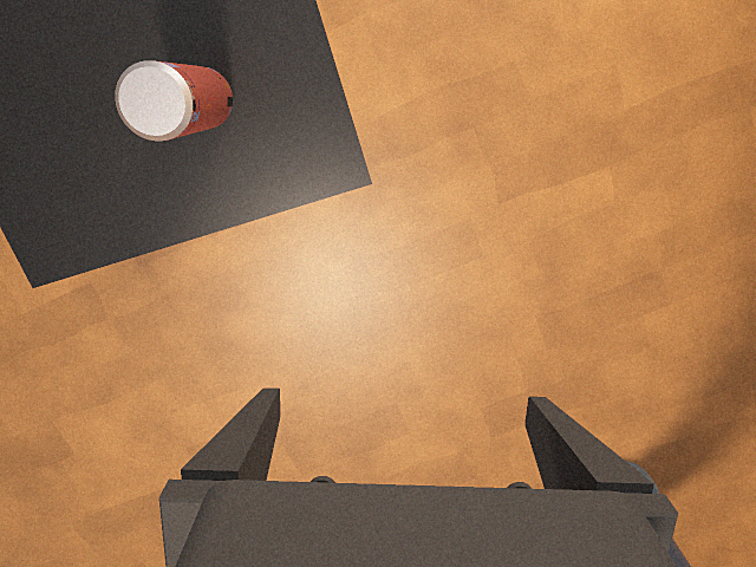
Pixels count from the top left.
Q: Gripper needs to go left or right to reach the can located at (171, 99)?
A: Left
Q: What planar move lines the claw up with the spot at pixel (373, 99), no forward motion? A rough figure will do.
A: Left by 1 centimetre; up by 7 centimetres
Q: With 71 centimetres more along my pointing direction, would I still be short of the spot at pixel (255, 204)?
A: No
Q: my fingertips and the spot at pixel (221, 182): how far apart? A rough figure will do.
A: 44 centimetres
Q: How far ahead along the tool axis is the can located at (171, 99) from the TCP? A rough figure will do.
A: 28 centimetres
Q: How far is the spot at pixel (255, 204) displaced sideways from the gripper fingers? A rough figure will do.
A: Left by 12 centimetres
